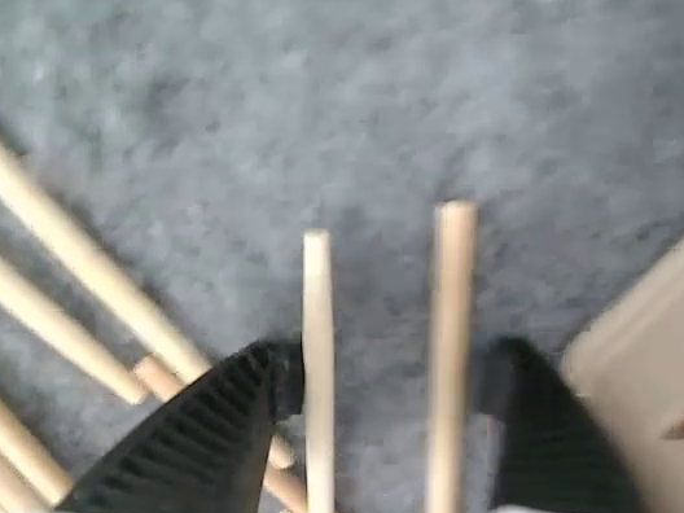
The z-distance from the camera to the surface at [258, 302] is 114 millimeters.
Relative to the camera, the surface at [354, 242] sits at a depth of 110 millimeters.
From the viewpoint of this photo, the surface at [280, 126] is 101 millimeters away.
